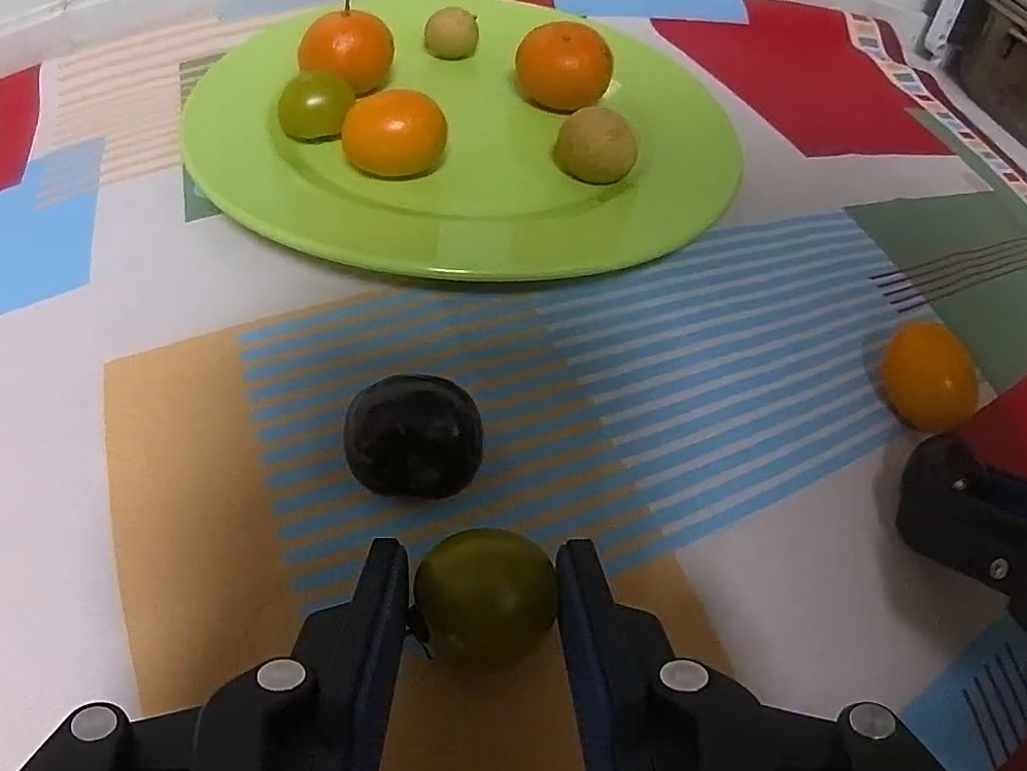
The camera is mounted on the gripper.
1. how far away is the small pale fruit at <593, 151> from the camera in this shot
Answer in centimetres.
20.2 cm
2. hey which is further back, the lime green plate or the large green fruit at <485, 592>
The lime green plate
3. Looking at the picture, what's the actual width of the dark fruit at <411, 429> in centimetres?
3.0 cm
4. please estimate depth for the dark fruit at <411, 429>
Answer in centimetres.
13.0 cm
